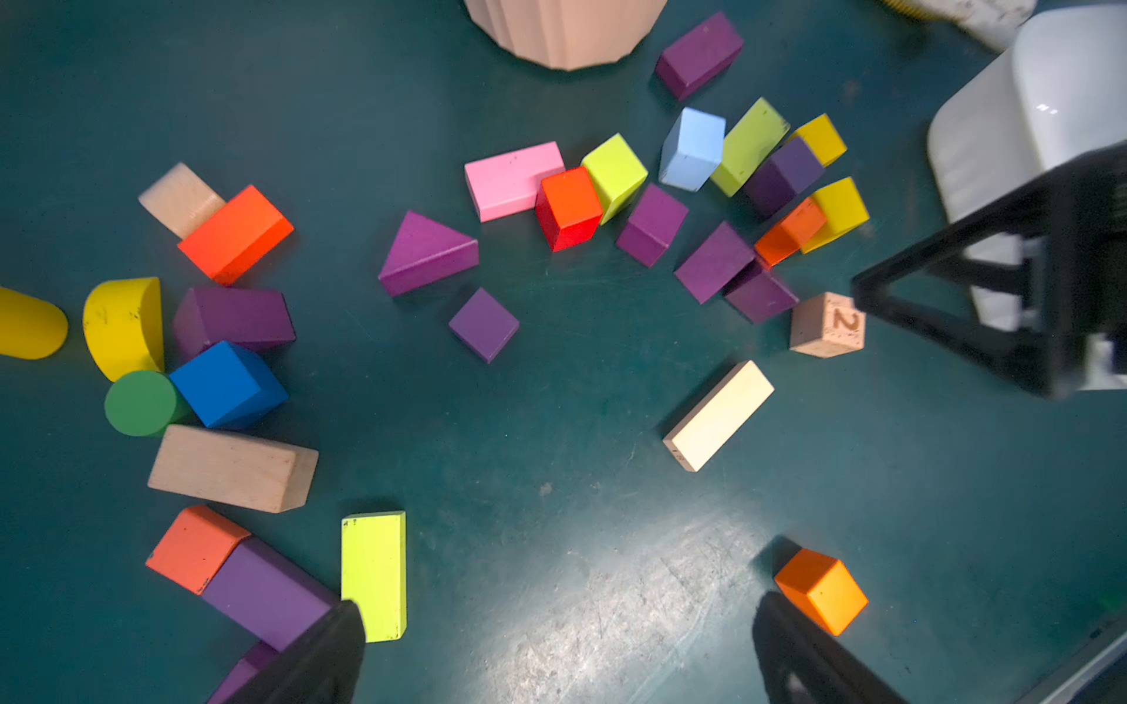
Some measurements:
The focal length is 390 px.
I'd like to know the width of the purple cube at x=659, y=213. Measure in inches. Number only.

1.1

